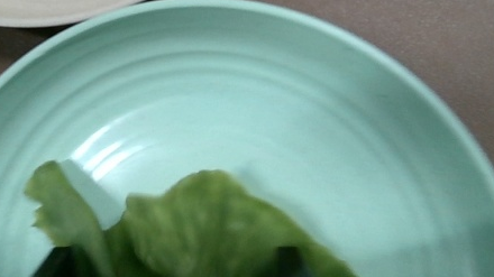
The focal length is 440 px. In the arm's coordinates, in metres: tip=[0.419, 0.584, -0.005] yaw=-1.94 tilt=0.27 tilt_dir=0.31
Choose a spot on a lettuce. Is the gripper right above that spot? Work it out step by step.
Lettuce: pixel (202, 245)
Going straight down, the gripper lands at: (175, 258)
Gap right in the picture ≈ 0.013 m
Gap up in the picture ≈ 0.010 m
Picture right, in the arm's axes = (cos(yaw), sin(yaw)) = (cos(-1.94), sin(-1.94)) = (-0.361, -0.933)
Picture up, in the arm's axes = (-sin(yaw), cos(yaw)) = (0.933, -0.361)
Move = gap right × picture right + gap up × picture up = 0.013 × (-0.361, -0.933) + 0.010 × (0.933, -0.361) = (0.005, -0.016) m
New position = tip + move = (0.419, 0.584) + (0.005, -0.016) = (0.424, 0.568) m
Length of the move = √(0.005² + (-0.016)²) = 0.017 m
Lined up (within 0.02 m)? 0.017 < 0.02, so yes
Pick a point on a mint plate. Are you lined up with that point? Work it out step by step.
Mint plate: pixel (291, 86)
Going straight down, the gripper lands at: (175, 258)
Gap right in the picture ≈ 0.045 m
Gap up in the picture ≈ 0.062 m
Picture right, in the arm's axes = (cos(yaw), sin(yaw)) = (cos(-1.94), sin(-1.94)) = (-0.361, -0.933)
Picture up, in the arm's axes = (-sin(yaw), cos(yaw)) = (0.933, -0.361)
Move = gap right × picture right + gap up × picture up = 0.045 × (-0.361, -0.933) + 0.062 × (0.933, -0.361) = (0.042, -0.064) m
New position = tip + move = (0.419, 0.584) + (0.042, -0.064) = (0.461, 0.520) m
Length of the move = √(0.042² + (-0.064)²) = 0.077 m
Lined up (within 0.02 m)? 0.077 ≥ 0.02, so no
